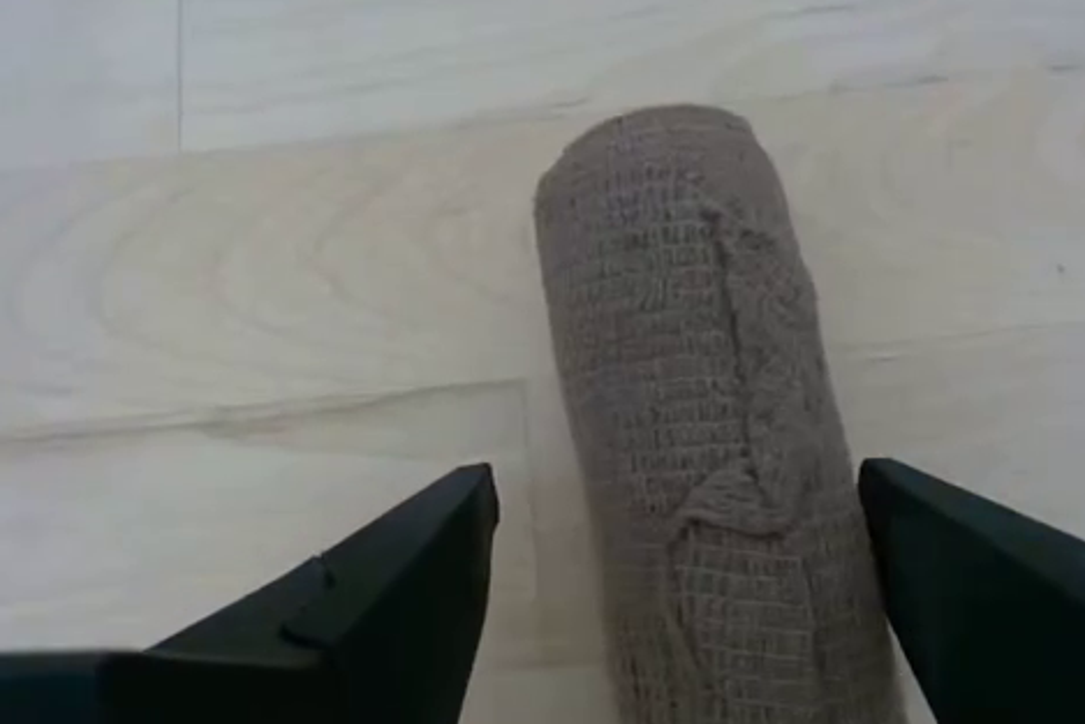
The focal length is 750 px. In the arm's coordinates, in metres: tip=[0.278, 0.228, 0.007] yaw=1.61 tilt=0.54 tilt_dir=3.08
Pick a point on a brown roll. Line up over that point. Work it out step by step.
Brown roll: pixel (718, 431)
Spot straight below the gripper: (679, 486)
Offset right in the picture ≈ 0.003 m
Offset up in the picture ≈ 0.007 m
Picture right, in the arm's axes = (cos(yaw), sin(yaw)) = (cos(1.61), sin(1.61)) = (-0.039, 0.999)
Picture up, in the arm's axes = (-sin(yaw), cos(yaw)) = (-0.999, -0.039)
Move = offset right · picture right + offset up · picture up = 0.003 · (-0.039, 0.999) + 0.007 · (-0.999, -0.039) = (-0.007, 0.003) m
Target = tip + move = (0.278, 0.228) + (-0.007, 0.003) = (0.271, 0.231) m
Distance to move = √((-0.007)² + 0.003²) = 0.008 m
Already lined up (within 0.02 m)? 0.008 < 0.02, so yes
